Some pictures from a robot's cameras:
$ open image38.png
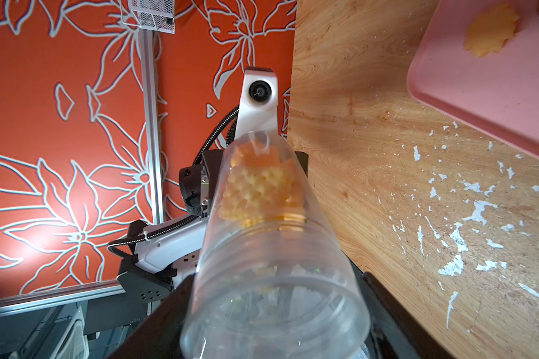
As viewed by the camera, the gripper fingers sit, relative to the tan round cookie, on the left.
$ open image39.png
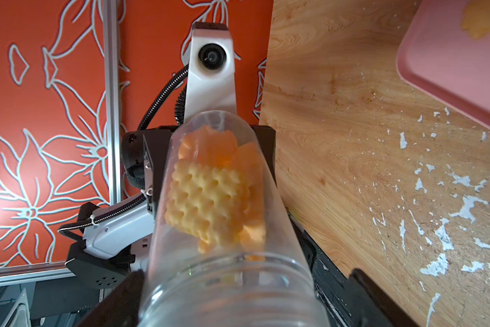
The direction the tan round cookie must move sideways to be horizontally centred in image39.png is left.
